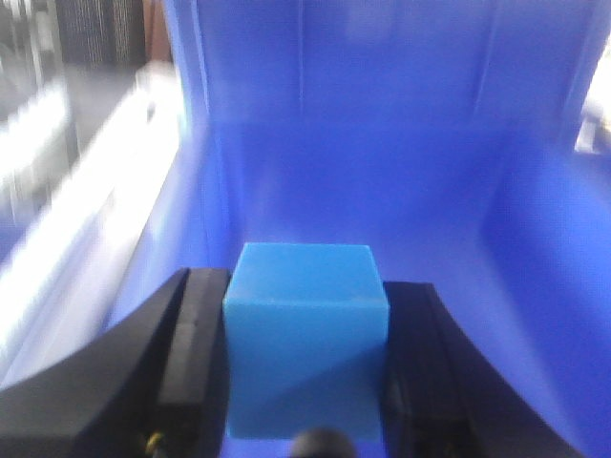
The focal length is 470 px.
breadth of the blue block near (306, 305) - 3 centimetres
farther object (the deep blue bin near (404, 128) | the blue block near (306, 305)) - the deep blue bin
